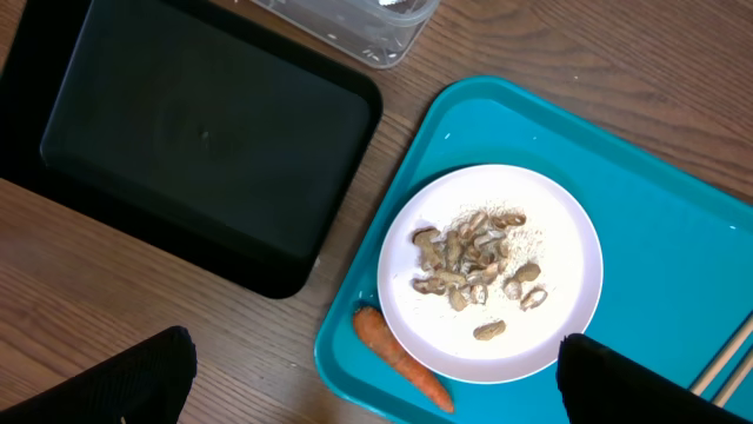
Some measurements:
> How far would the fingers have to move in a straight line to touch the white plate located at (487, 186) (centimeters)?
24.6 cm
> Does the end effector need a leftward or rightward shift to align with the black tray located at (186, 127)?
left
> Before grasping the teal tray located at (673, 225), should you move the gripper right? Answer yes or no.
yes
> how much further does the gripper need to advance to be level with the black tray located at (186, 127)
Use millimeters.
249 mm
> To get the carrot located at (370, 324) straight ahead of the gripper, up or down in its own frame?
down
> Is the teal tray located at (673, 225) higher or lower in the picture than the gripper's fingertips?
higher
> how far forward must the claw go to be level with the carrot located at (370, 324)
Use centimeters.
17.0 cm
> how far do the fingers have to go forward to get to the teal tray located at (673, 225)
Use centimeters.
22.1 cm
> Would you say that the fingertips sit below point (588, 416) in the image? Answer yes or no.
no
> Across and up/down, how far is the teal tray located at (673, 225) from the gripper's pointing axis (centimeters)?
right 25.7 cm; down 8.2 cm
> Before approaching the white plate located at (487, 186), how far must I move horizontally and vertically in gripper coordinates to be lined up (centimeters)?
right 9.1 cm; down 4.8 cm
